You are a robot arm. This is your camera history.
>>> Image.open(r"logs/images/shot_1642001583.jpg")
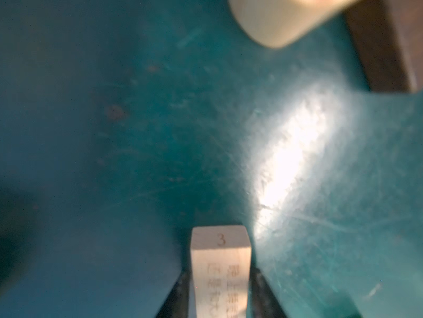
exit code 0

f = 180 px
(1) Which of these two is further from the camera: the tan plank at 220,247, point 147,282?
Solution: point 147,282
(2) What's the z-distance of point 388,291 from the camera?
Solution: ~9.8 centimetres
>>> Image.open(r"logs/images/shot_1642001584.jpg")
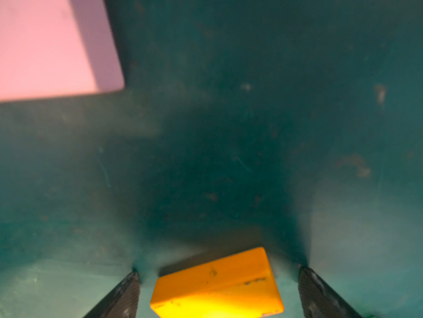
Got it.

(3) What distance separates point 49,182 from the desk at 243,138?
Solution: ~7.4 centimetres
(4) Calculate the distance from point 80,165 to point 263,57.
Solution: ~7.0 centimetres
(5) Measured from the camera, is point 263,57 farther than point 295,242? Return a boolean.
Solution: false
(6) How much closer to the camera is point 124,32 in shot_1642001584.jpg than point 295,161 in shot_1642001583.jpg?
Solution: 2.1 centimetres
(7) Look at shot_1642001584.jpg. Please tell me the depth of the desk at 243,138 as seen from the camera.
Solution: ~6.2 centimetres
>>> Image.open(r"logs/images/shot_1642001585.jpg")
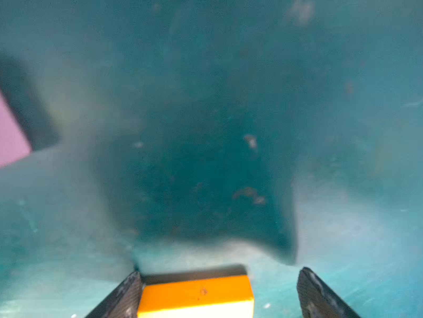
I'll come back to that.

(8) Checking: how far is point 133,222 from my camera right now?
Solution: ~7.9 centimetres
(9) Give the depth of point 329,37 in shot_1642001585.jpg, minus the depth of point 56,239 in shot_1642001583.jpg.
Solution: -2.3 centimetres
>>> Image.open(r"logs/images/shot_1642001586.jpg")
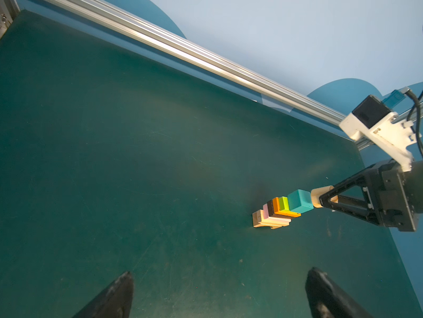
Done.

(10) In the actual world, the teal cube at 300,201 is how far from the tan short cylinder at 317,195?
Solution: ~3.5 centimetres
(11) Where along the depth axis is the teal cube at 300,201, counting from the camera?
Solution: ~30.0 centimetres
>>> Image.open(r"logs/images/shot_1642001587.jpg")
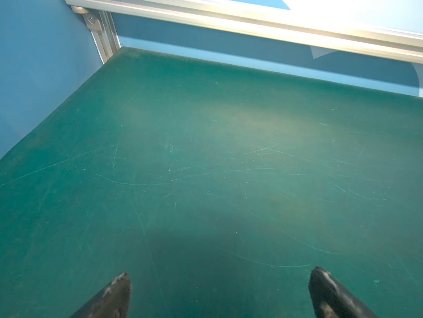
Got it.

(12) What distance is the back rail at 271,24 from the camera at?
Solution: ~28.2 centimetres
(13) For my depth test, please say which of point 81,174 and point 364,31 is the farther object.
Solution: point 364,31
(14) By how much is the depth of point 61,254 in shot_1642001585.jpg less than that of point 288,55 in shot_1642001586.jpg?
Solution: 40.8 centimetres
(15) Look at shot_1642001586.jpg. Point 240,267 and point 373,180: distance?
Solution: ~26.3 centimetres
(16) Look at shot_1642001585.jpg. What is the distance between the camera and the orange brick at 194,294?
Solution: ~8.6 centimetres
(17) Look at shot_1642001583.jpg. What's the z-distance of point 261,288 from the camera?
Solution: ~7.2 centimetres
